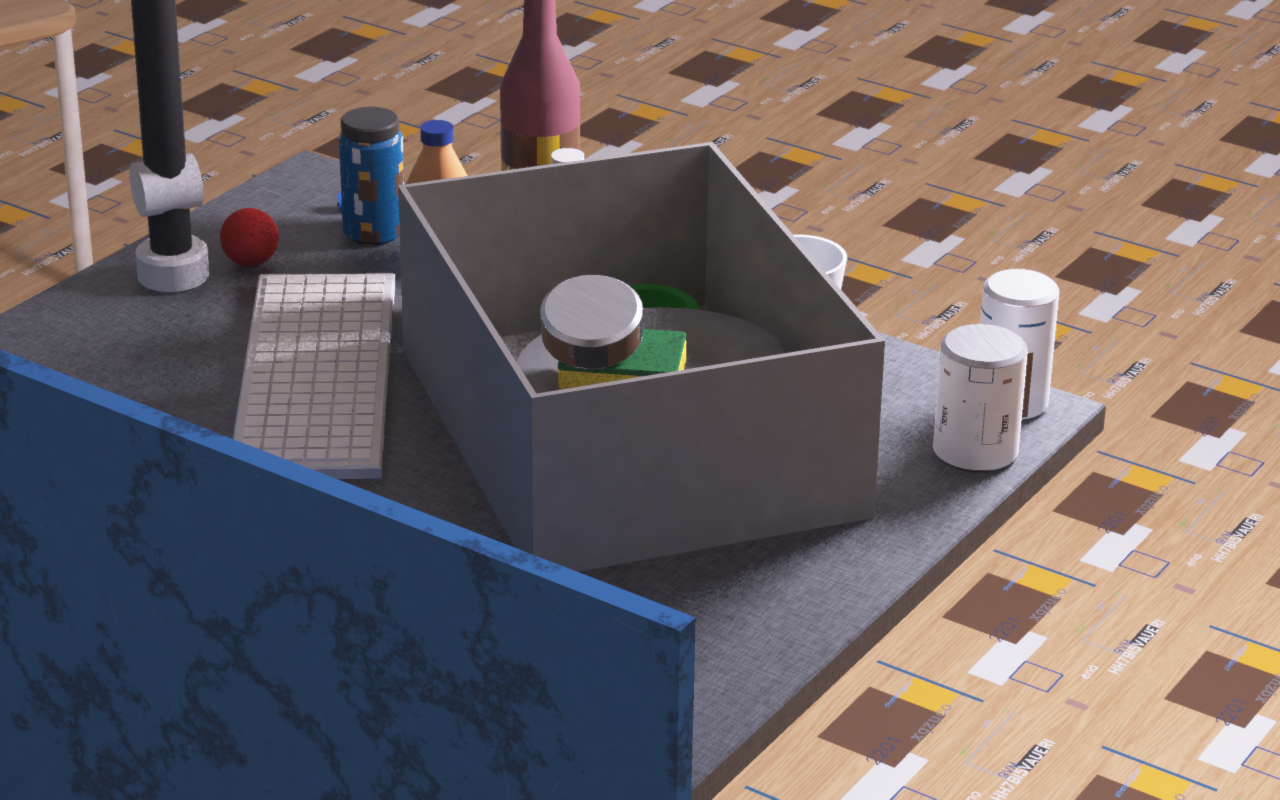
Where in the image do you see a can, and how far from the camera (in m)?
(979, 398), 2.451 m

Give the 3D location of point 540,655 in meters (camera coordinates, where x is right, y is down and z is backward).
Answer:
(-0.072, 0.184, -2.083)

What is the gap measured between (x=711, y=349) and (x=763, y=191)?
7.538 ft

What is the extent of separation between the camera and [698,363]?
248.6 centimetres

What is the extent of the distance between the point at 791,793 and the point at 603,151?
1.778 m

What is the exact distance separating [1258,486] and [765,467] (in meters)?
1.795

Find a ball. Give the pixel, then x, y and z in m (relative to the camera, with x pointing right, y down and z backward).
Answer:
(249, 237), at (-0.375, -0.156, -2.774)

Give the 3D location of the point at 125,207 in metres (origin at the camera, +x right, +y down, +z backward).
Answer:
(-0.838, -0.313, -4.703)

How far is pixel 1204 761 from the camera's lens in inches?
135.77

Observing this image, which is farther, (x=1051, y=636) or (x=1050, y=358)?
(x=1051, y=636)

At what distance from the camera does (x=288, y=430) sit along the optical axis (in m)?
2.508

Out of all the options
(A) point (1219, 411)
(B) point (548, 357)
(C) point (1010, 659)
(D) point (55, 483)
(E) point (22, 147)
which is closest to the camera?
(D) point (55, 483)

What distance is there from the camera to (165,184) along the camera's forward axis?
2.710 meters

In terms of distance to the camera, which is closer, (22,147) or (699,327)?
(699,327)

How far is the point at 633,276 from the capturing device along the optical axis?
106.47 inches

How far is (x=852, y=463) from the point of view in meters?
2.392

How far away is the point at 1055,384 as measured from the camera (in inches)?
166.67

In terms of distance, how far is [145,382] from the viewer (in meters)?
2.612

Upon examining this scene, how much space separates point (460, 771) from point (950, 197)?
2733 mm
